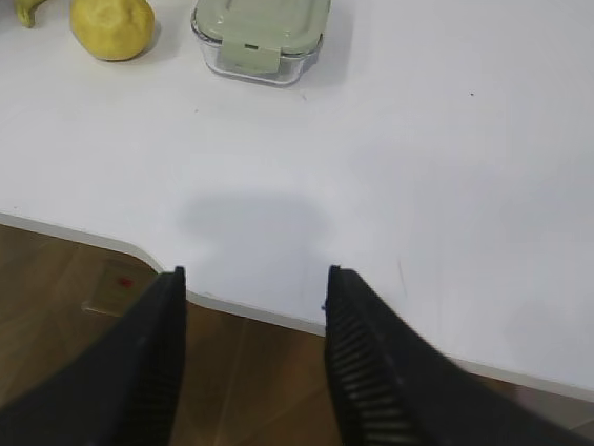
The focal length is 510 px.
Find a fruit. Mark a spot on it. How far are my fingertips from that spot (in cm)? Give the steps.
Where the fingertips would meet: pixel (255, 304), depth ≈ 12.1 cm
Fruit: pixel (111, 15), depth ≈ 40.3 cm
Ahead = object depth − fingertip depth = 40.3 − 12.1 = 28.2 cm
Right of the fingertips ≈ -11.4 cm
Down from the fingertips ≈ -16.6 cm
Distance = √(ahead² + right² + down²) = √(28.2² + (-11.4)² + (-16.6)²) = 34.7 cm
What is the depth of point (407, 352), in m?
0.08
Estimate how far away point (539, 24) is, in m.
0.53
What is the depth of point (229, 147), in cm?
40.3
